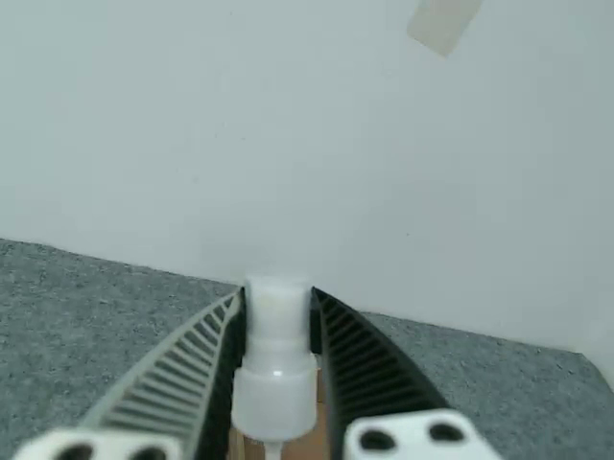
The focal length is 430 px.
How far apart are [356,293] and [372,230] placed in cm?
9.6

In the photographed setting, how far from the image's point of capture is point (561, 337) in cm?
64.8

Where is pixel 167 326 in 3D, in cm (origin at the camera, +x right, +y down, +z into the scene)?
(-12.8, 8.6, 40.2)

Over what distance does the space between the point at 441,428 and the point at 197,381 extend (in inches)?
1.90

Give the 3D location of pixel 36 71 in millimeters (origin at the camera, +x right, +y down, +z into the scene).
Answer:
(-233, -141, 377)

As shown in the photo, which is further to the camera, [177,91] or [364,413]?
[177,91]

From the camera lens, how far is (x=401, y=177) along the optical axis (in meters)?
0.474

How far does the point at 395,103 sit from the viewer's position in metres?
0.430

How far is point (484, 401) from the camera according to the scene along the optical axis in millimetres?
493

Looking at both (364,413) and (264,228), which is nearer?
(364,413)

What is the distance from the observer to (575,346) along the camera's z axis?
0.659 meters

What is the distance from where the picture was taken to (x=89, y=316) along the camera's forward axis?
0.380m

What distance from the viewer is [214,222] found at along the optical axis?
0.476 metres

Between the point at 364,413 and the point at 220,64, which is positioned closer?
the point at 364,413

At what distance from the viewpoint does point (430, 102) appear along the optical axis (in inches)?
17.07

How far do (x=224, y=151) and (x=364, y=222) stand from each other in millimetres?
177

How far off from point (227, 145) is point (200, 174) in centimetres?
4.4
